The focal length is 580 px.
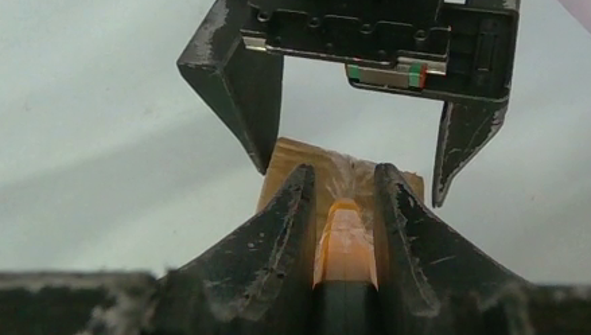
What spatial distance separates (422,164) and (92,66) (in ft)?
0.96

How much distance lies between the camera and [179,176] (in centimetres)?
46.1

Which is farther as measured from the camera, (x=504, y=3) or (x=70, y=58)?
(x=70, y=58)

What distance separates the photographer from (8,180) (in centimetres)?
44.5

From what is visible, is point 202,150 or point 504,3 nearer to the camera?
point 504,3

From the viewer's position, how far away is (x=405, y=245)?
0.09 meters

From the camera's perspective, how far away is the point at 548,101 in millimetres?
550

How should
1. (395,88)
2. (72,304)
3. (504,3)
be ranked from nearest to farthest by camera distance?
(72,304), (395,88), (504,3)

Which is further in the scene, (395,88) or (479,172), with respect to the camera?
(479,172)

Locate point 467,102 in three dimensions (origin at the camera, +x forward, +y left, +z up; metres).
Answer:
(0.204, -0.062, 0.023)

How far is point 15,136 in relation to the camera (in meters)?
0.46

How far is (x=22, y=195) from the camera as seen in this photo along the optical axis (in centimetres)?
43.9

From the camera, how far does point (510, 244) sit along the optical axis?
46.4 cm

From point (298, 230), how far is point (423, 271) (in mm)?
26

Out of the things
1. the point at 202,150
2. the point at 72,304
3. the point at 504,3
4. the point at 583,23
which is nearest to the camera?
the point at 72,304

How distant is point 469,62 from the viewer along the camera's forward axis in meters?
0.21

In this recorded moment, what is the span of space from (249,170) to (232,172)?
0.55 inches

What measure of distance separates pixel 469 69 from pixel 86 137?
1.135 ft

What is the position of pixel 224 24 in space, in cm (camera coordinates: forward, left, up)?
(25.2, 3.1, 6.2)

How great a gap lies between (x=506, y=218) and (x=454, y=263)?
1.387ft

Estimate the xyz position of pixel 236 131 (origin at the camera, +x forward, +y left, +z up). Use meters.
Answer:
(0.269, 0.026, 0.017)

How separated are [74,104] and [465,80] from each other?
1.206 feet

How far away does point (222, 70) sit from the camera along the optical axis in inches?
9.43
